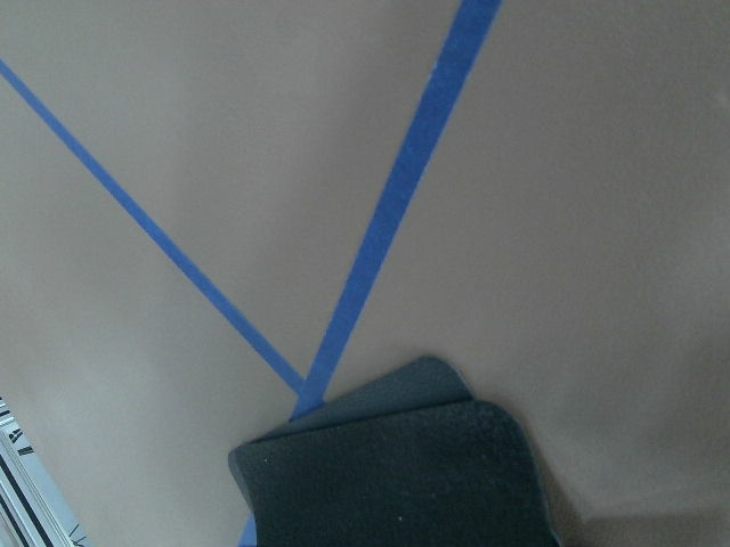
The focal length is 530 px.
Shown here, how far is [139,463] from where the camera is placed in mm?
364

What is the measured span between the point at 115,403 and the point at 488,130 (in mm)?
332

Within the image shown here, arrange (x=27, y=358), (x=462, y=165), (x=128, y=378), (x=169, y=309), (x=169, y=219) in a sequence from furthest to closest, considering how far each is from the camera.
(x=27, y=358) > (x=128, y=378) > (x=169, y=309) > (x=169, y=219) > (x=462, y=165)

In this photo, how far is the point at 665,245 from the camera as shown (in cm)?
11.4

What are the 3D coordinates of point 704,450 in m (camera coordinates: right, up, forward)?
(0.078, -0.041, 0.120)

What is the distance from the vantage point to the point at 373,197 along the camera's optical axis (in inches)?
6.44

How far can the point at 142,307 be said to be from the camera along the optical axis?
0.963ft

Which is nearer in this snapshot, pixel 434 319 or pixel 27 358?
pixel 434 319

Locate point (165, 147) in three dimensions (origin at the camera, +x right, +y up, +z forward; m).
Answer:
(-0.088, 0.055, 0.233)

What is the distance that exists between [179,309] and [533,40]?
209 millimetres

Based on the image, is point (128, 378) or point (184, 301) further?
point (128, 378)

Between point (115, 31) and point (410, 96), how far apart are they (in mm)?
163

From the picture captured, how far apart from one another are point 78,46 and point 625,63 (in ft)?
0.844

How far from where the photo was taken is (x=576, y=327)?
0.132 metres

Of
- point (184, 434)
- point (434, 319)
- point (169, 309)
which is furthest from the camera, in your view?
point (184, 434)

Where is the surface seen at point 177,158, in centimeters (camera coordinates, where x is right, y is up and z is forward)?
(-8.2, 4.9, 22.9)

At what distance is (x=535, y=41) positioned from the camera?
0.120m

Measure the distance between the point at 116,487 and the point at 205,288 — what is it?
10.41 inches

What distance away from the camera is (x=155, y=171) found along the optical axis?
0.802 ft

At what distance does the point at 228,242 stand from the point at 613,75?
15.8cm

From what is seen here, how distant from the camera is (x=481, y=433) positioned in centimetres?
15.6

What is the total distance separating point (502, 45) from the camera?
0.125 metres
